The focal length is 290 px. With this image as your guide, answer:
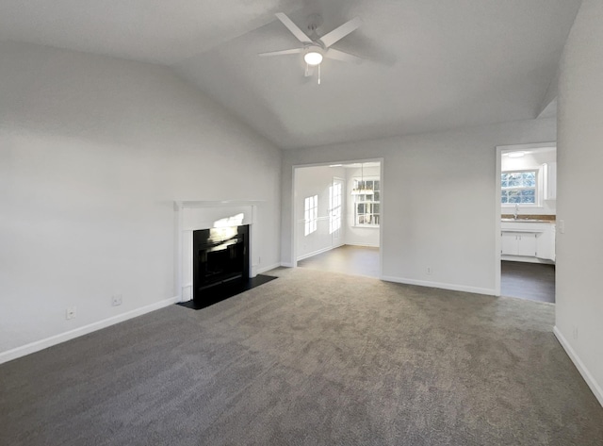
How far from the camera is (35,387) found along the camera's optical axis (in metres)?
2.14

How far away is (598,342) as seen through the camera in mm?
1988

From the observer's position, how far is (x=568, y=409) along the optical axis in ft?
6.22

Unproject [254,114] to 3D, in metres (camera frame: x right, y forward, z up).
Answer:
(-0.76, 4.72, 1.77)

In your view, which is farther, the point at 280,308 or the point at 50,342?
the point at 280,308

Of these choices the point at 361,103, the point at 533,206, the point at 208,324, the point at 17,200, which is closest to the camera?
the point at 17,200

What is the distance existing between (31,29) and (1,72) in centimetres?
44

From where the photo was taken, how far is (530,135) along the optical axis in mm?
3982

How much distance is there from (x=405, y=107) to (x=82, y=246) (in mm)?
4254

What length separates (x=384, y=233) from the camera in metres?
5.03

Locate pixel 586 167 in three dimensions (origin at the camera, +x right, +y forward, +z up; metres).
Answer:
(2.15, 2.18, 0.42)

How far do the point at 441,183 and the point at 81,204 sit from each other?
474cm

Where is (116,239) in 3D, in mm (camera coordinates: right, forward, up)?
(-2073, 3242, -190)

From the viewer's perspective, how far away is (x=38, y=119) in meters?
2.63

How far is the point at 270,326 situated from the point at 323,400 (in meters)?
1.29

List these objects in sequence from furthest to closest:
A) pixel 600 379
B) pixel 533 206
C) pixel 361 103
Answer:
pixel 533 206 > pixel 361 103 > pixel 600 379

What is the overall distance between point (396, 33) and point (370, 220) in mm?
6926

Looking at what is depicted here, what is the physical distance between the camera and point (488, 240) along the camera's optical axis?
13.9 ft

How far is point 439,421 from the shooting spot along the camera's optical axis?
1.80 metres

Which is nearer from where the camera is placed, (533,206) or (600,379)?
(600,379)

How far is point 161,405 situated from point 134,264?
198cm

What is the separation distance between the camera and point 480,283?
4328 millimetres

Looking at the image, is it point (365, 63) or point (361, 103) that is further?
point (361, 103)
